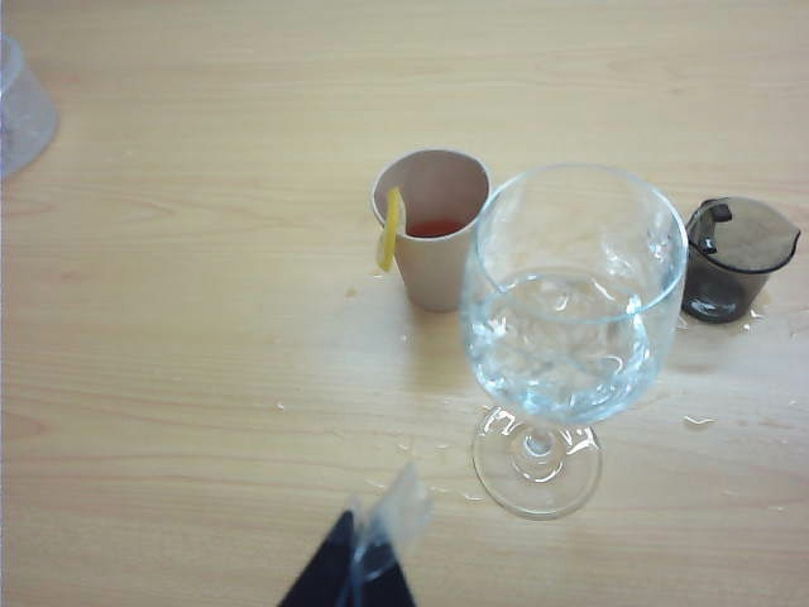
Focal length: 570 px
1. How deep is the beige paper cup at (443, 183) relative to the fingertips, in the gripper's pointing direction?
305 mm
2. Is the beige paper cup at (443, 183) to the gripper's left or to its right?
Right
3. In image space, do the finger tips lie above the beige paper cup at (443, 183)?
No
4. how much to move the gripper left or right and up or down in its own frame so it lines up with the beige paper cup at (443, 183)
Right: 25 mm, down: 34 mm
